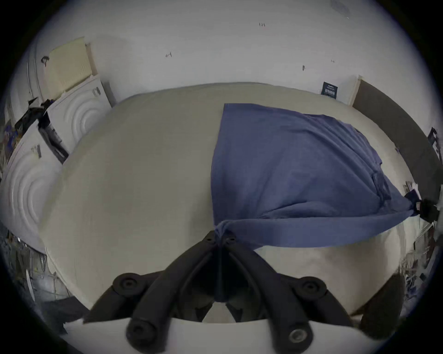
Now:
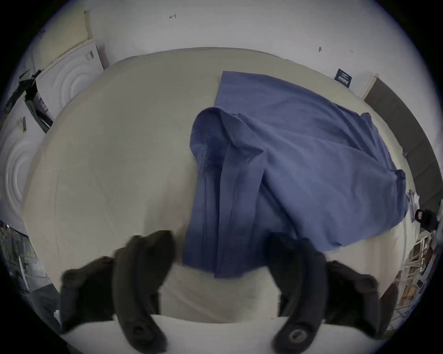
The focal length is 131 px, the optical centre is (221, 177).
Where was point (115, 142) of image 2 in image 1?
[145, 182]
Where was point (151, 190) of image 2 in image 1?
[186, 219]
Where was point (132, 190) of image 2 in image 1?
[169, 220]
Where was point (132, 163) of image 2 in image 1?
[165, 199]
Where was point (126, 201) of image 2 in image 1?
[166, 229]
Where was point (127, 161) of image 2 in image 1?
[160, 198]
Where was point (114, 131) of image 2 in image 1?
[141, 172]
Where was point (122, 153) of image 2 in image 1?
[154, 191]
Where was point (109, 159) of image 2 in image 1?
[142, 196]
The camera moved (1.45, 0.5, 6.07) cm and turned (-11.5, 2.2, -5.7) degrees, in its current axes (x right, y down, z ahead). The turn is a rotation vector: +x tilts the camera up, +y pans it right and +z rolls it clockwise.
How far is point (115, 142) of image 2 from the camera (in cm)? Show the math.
Match in image 1: (145, 182)
Lens distortion: too large to triangulate
Estimated depth ≈ 16.6 cm
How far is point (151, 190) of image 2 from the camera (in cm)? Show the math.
Match in image 1: (186, 219)
Lens distortion: too large to triangulate
Estimated depth ≈ 13.7 cm
